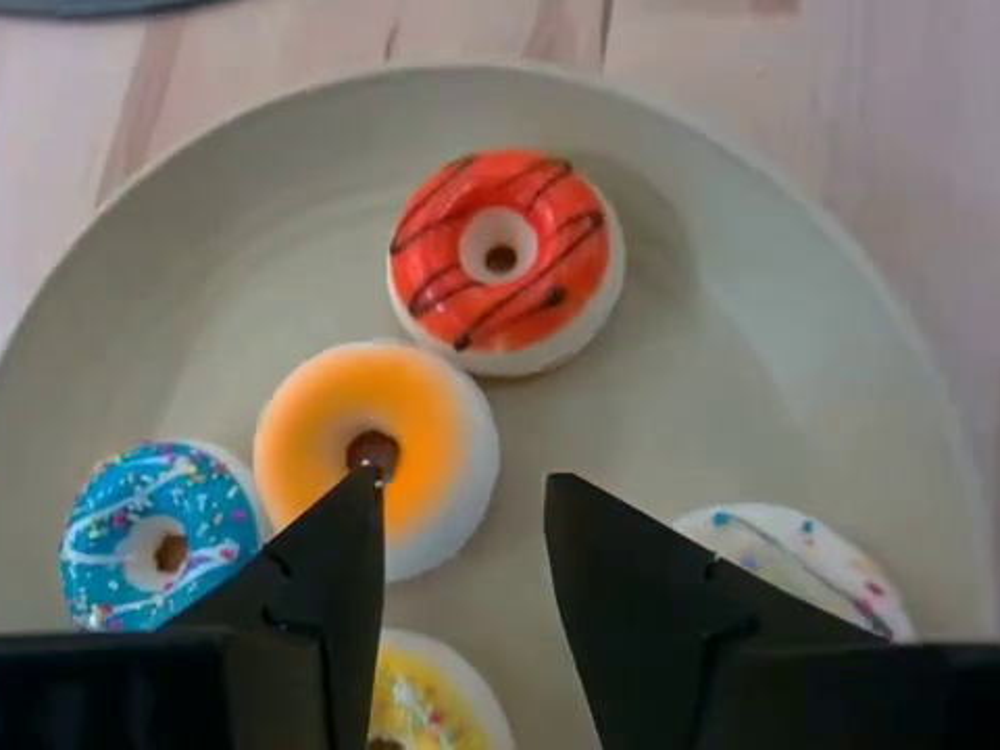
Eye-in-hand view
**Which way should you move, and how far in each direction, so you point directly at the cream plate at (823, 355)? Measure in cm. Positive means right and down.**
(8.1, -1.1)

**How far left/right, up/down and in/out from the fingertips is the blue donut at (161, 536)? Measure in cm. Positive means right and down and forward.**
(-7.2, 3.6, 4.5)

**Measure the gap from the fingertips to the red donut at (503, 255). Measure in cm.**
8.0

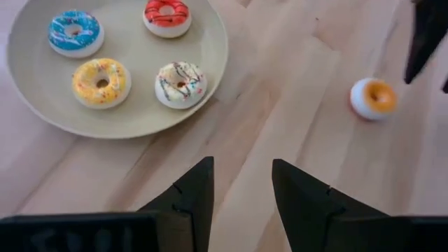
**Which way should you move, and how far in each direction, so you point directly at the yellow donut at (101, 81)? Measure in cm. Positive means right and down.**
(-13.4, -2.3)

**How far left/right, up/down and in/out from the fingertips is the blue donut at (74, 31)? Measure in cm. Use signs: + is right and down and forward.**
(-16.3, -7.0, 14.7)

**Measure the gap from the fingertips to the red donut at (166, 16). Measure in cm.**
20.8

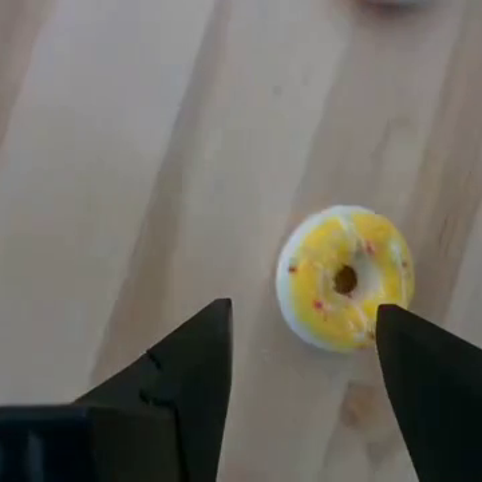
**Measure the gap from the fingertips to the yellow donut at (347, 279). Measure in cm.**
5.2

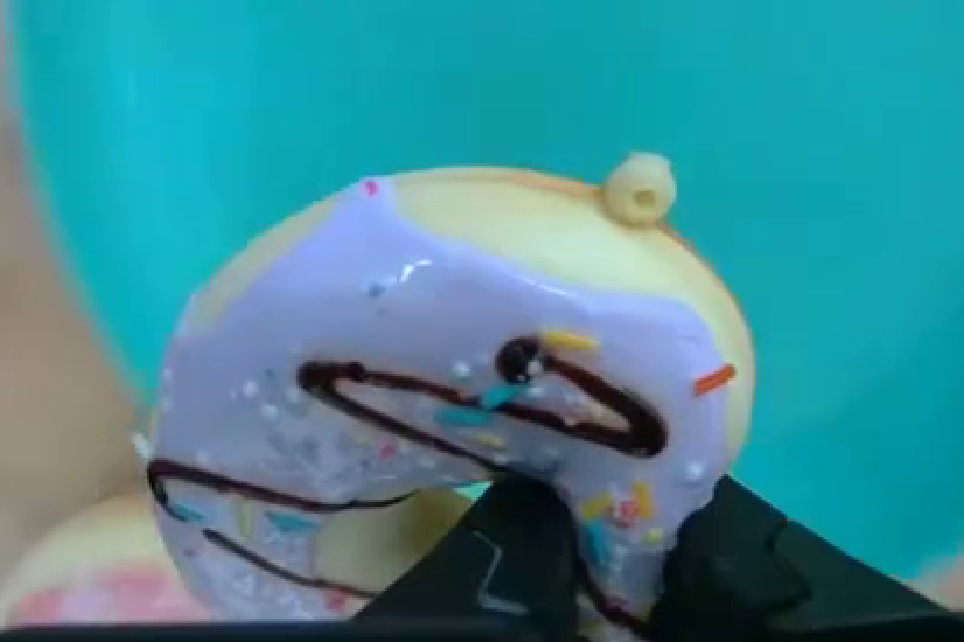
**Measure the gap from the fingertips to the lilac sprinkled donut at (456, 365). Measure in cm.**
4.2

